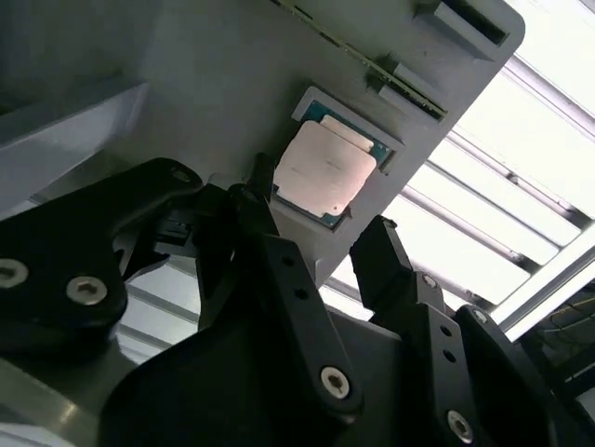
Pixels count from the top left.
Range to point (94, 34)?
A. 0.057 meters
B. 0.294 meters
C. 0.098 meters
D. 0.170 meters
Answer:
D
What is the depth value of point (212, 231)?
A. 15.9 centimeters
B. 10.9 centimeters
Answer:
B
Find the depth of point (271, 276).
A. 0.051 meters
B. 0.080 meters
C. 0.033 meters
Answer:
B
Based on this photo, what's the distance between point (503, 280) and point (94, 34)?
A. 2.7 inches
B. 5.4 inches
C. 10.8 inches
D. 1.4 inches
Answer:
C
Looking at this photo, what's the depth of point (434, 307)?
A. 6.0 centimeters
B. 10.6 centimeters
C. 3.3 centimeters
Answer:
B
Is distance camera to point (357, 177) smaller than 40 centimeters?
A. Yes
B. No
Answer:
A
